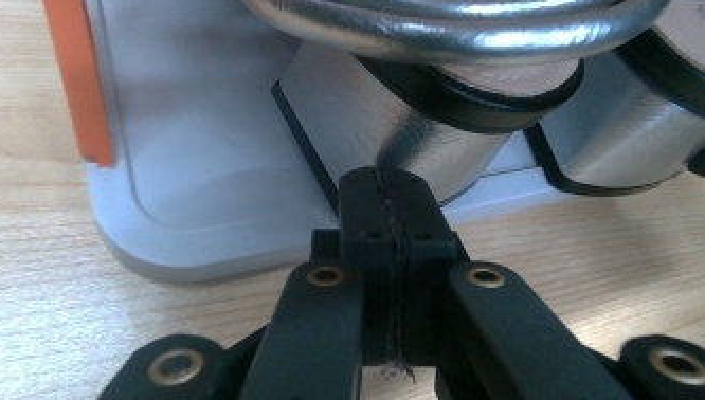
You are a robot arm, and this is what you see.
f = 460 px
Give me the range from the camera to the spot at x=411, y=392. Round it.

about 12 centimetres

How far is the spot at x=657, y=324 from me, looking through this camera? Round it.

about 16 centimetres

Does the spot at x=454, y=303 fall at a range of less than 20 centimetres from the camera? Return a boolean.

true

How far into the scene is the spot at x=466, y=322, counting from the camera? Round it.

about 7 centimetres

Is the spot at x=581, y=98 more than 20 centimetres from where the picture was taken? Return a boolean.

false

